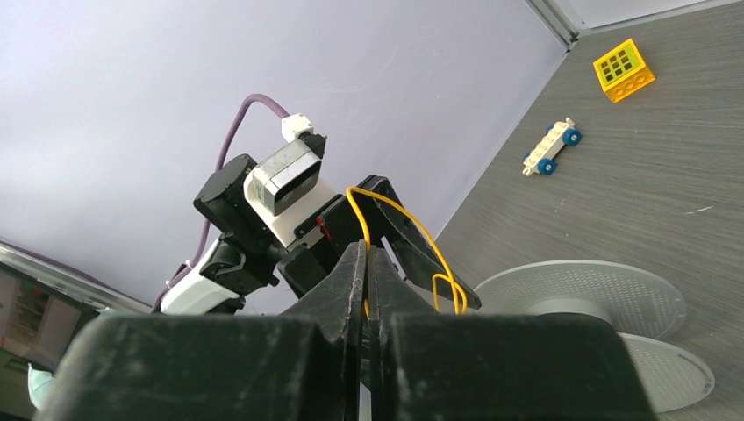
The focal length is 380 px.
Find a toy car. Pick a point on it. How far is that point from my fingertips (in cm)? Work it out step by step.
Where the fingertips would meet: at (366, 255), depth ≈ 14.9 cm
Toy car: at (561, 135), depth ≈ 64.9 cm
Forward = object depth − fingertip depth = 64.9 − 14.9 = 50.0 cm
Right of the fingertips ≈ 32.6 cm
Down from the fingertips ≈ -14.8 cm
Total distance = √(forward² + right² + down²) = √(50.0² + 32.6² + (-14.8)²) = 61.5 cm
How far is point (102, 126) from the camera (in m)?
0.674
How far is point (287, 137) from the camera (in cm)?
27.5
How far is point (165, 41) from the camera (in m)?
0.668
